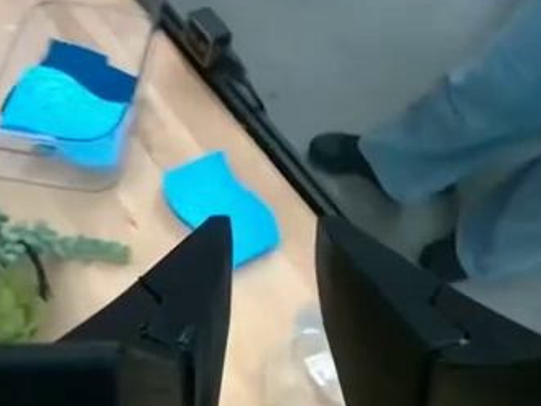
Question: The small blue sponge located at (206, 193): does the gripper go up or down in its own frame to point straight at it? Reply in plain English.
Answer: In the gripper frame, pointing straight at the small blue sponge located at (206, 193) requires the gripper to move down.

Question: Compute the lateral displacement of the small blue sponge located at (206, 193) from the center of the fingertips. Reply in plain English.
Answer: Centering the tool tip on the small blue sponge located at (206, 193) calls for a sideways translation of 3.0 centimetres left.

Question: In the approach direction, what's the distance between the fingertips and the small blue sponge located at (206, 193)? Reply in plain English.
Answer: For the fingertips to be even with the small blue sponge located at (206, 193), the arm must advance 34.8 centimetres.

